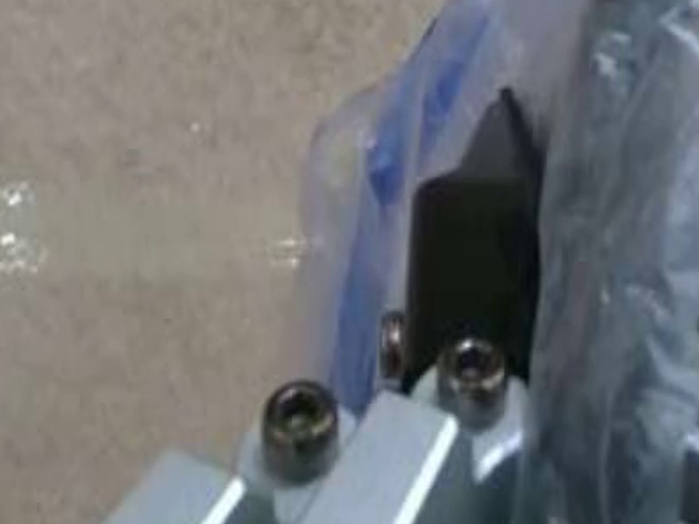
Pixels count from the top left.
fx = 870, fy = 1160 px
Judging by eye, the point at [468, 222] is 4.4 inches from the camera.
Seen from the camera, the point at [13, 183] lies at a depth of 19.9 inches.
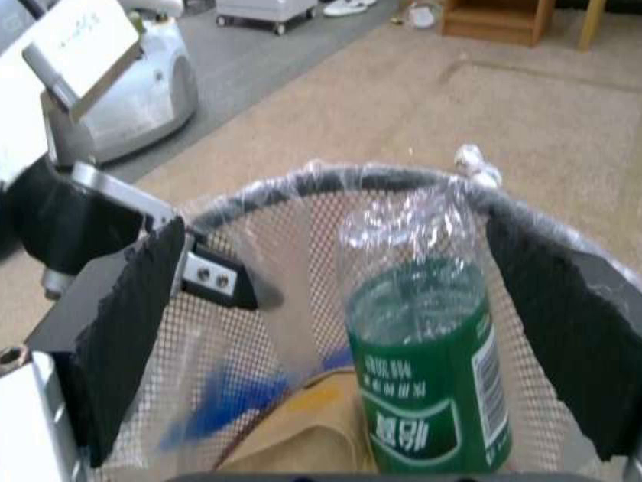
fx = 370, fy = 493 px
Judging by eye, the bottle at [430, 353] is 6.2 inches from the camera.
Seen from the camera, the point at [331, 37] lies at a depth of 75.9 inches.
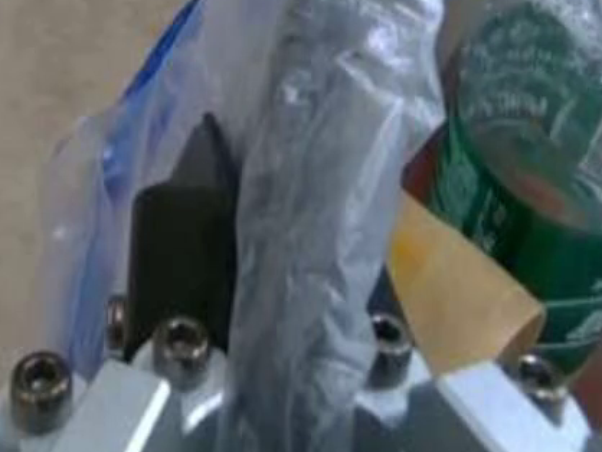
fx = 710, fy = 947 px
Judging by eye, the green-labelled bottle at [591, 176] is 5.9 inches from the camera.
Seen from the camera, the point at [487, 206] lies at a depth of 6.4 inches.
